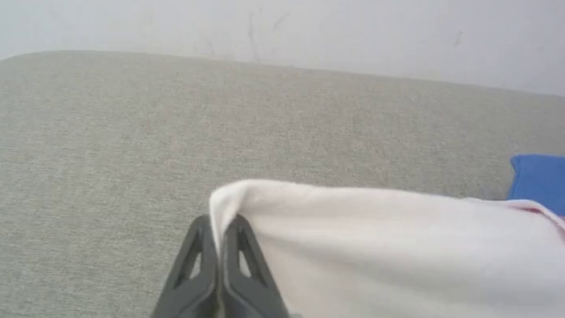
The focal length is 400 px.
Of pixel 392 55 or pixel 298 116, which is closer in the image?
pixel 298 116

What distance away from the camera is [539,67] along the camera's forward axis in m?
0.564

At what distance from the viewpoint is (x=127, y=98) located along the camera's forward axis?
32.7cm

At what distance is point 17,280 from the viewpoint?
0.182 meters

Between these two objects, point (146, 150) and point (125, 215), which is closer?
point (125, 215)

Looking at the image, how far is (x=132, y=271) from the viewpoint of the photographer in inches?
7.53

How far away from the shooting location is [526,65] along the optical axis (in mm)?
565

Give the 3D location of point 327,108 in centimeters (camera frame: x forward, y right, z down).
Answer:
(33.7, 3.6, -4.2)

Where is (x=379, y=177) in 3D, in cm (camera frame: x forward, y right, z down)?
(26.2, 6.0, 1.2)

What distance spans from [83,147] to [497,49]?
0.523 m

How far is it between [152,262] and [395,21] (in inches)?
18.04

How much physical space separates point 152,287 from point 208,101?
0.182m

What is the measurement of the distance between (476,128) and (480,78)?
29.0 centimetres

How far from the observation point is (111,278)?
187mm

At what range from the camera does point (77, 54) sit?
0.419 meters

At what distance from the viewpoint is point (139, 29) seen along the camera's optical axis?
55.2 centimetres

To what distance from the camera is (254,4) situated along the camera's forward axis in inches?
20.72

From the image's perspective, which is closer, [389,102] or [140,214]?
[140,214]

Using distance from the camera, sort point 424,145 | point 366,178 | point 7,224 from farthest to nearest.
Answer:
1. point 424,145
2. point 366,178
3. point 7,224

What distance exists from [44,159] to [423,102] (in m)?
0.308

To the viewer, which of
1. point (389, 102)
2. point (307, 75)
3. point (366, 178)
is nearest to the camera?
point (366, 178)

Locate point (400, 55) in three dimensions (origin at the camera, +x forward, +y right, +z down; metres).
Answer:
(0.562, 0.156, -0.139)

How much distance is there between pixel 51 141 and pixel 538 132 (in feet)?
1.219
